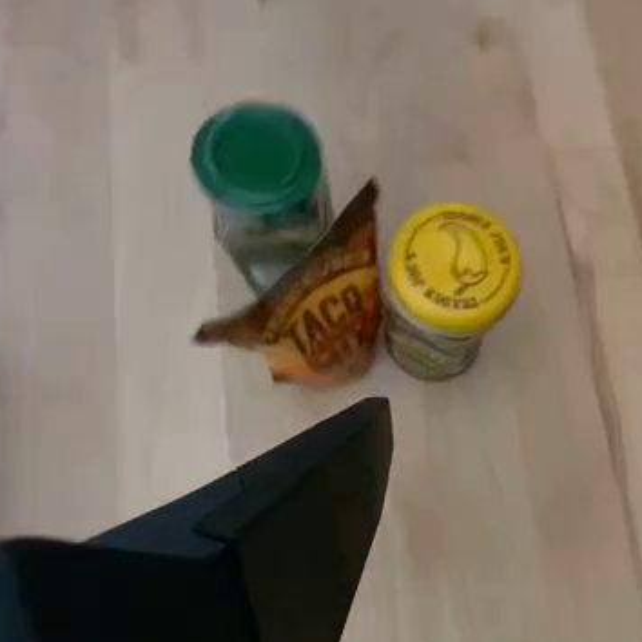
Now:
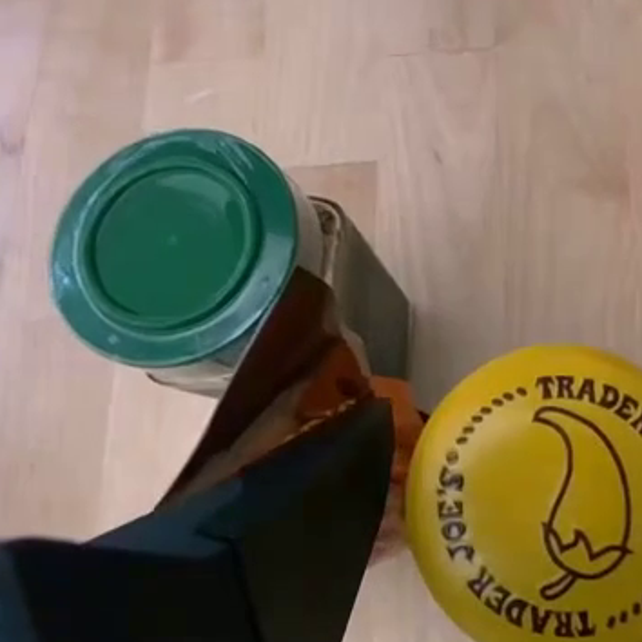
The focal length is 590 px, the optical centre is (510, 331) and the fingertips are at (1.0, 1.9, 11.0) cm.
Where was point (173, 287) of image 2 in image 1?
[260, 174]
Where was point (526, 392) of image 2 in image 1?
[436, 218]
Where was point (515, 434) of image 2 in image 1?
[434, 234]
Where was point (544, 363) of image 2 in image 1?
[442, 207]
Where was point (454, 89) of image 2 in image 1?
[350, 90]
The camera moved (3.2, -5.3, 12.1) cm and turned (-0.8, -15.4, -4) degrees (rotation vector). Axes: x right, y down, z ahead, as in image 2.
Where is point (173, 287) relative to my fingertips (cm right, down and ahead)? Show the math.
Same point in image 1: (260, 174)
Lens distortion: small
With the camera's turn undone = (260, 174) rotated by (0.8, 15.4, 4) degrees = (442, 166)
Shift in x = 442 - 173 = 269 px
Pixels from centre = 442 - 510 = -68 px
Depth = (focal length * move right - pixels from centre * move ahead) / shift = (590 * 3.2 - (-68) * 12.1) / 269 = (1888 - (-822.8)) / 269 = 2710.8 / 269 = 10.1 cm
Right of the camera = (x - centre x) * depth / focal length = (173 - 510) * 10.1 / 590 = -5.8 cm
Down from the camera = (y - centre y) * depth / focal length = (287 - 331) * 10.1 / 590 = -0.8 cm
Offset = (right, down, depth) - fingertips = (-5.8, -0.8, 10.1) - (1.0, 1.9, 11.0) = (-6.8, -2.7, -0.9) cm
Between the fingers? no
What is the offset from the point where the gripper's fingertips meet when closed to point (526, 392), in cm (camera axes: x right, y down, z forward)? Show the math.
Same point in image 1: (436, 218)
Lens distortion: small
With the camera's turn undone = (436, 218) rotated by (0.8, 15.4, 4) degrees = (604, 210)
Shift in y = 210 - 392 = -182 px
Pixels from centre = 210 - 331 = -121 px
Depth = (focal length * move down - pixels from centre * move ahead) / shift = (590 * (-5.3) - (-121) * 12.1) / (-182) = (-3127 - (-1464.1)) / (-182) = -1662.9 / (-182) = 9.1 cm
Right of the camera = (x - centre x) * depth / focal length = (526 - 510) * 9.1 / 590 = 0.2 cm
Down from the camera = (y - centre y) * depth / focal length = (392 - 331) * 9.1 / 590 = 0.9 cm
Offset = (right, down, depth) - fingertips = (0.2, 0.9, 9.1) - (1.0, 1.9, 11.0) = (-0.8, -1.0, -1.9) cm
Between the fingers? maybe
